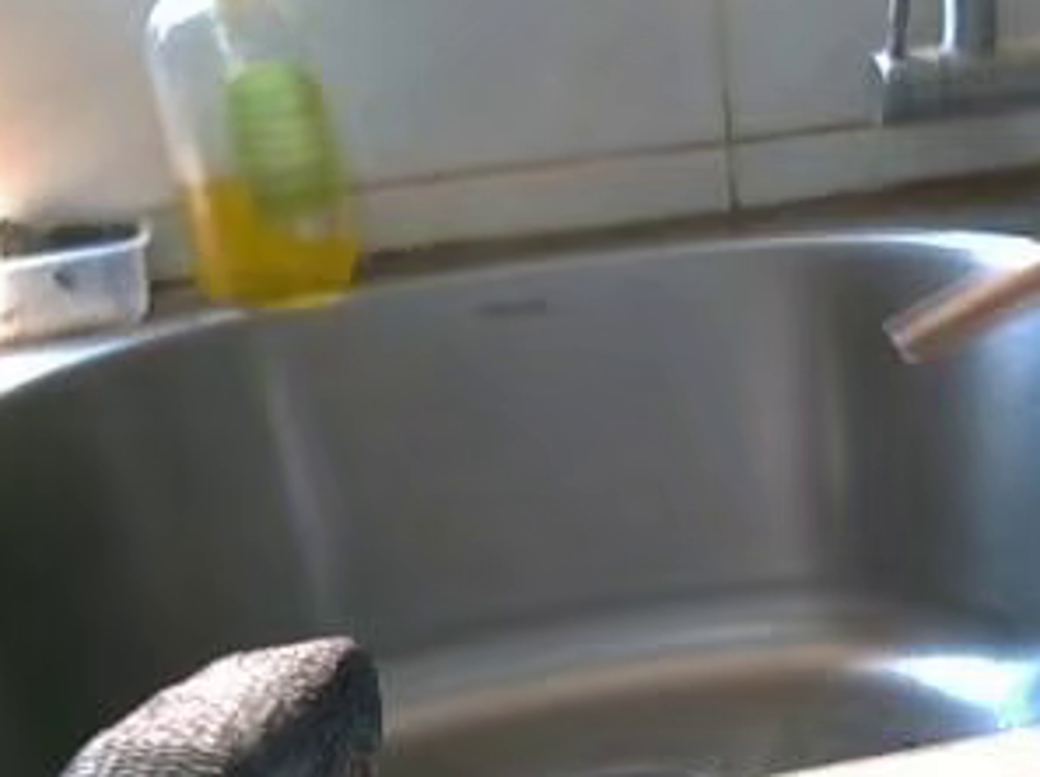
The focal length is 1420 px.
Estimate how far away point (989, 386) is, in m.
0.586
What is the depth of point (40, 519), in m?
0.504
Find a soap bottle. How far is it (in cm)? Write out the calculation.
Location: (257, 159)
Opposite edges: (156, 76), (303, 44)
Apparent span = √((303 - 156)² + (76 - 44)²) = 150 px
Real span ≈ 6.0 cm
Distance = focal length × real span / apparent span = 1420 × 6.0 / 150 = 56.8 cm
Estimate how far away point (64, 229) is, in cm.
61.6
